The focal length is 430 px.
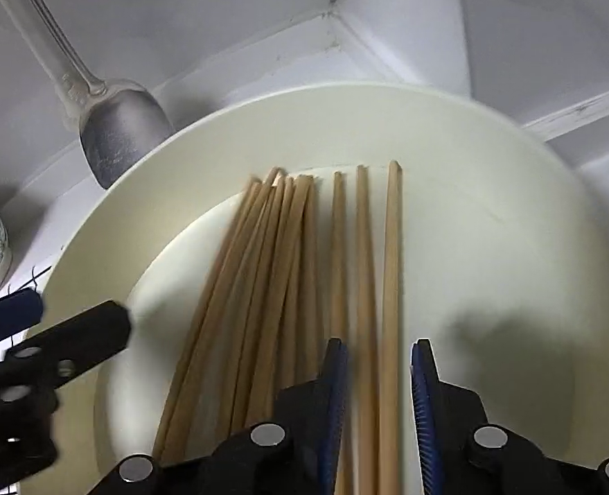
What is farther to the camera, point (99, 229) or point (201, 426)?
point (99, 229)

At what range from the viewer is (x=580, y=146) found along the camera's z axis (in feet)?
0.685

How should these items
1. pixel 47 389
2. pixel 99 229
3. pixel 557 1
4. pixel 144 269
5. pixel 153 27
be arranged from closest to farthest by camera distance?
pixel 47 389, pixel 557 1, pixel 99 229, pixel 144 269, pixel 153 27

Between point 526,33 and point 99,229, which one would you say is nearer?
point 526,33

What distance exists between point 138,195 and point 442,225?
18.2cm

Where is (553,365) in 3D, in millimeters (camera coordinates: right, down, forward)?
(102, 50, 150)

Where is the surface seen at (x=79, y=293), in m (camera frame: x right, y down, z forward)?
(-0.141, 0.027, 0.238)

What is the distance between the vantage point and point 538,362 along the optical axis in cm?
15.4

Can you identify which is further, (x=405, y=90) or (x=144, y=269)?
(x=144, y=269)

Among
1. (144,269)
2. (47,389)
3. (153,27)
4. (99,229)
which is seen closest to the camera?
(47,389)

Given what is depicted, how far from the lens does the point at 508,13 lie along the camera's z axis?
0.155 meters

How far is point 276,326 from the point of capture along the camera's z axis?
0.676ft

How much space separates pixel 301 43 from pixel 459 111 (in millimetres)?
274

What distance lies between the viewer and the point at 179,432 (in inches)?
7.60

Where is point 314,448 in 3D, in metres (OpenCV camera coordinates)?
(0.001, 0.040, 0.080)

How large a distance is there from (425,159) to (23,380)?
0.207 m

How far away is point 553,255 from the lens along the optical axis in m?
0.160

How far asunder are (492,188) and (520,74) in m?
0.062

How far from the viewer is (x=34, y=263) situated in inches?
15.77

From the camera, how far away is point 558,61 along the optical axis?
17.8 centimetres

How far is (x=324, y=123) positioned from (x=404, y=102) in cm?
5.2

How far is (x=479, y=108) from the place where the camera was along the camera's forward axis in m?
0.170

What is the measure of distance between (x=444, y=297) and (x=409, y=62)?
16.3 cm
